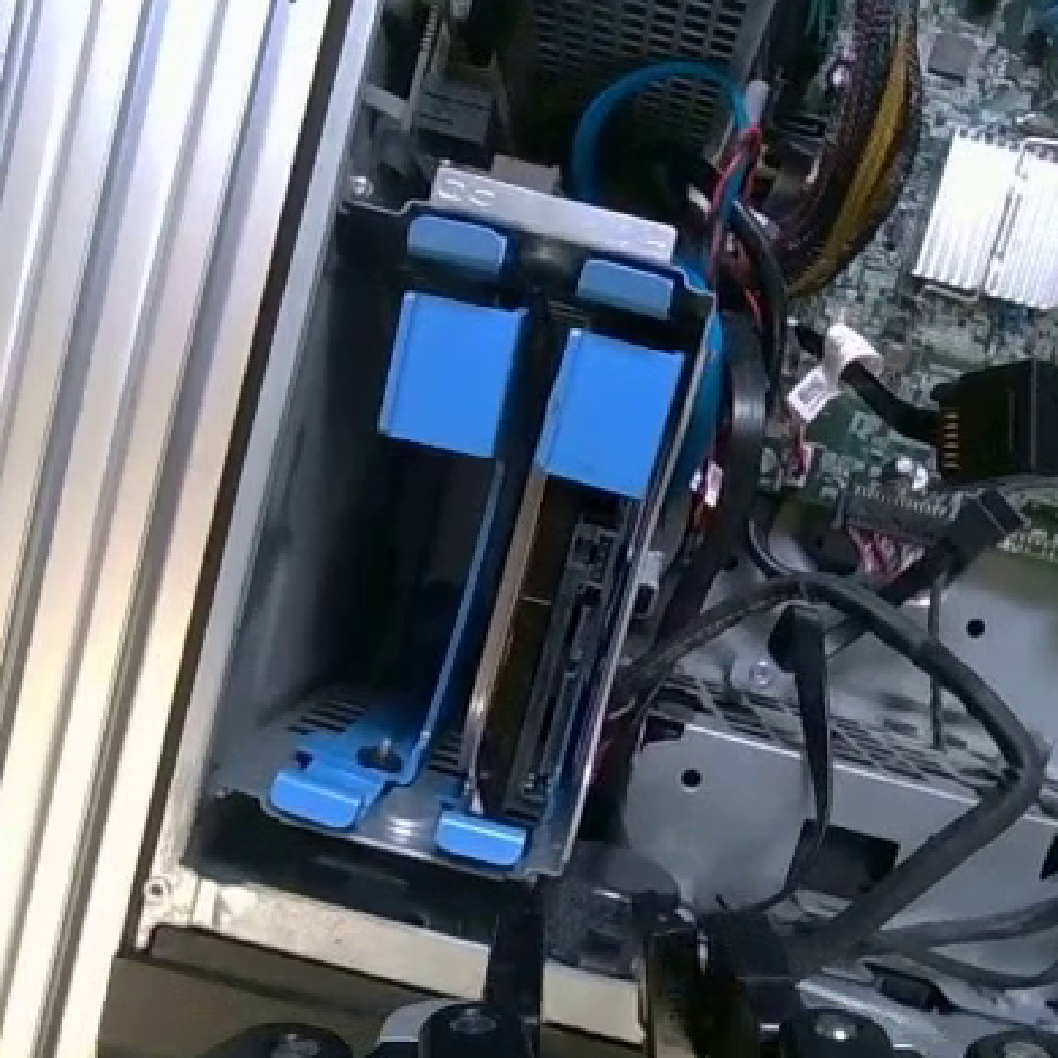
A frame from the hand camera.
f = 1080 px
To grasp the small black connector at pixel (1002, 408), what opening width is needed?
About 1.6 centimetres
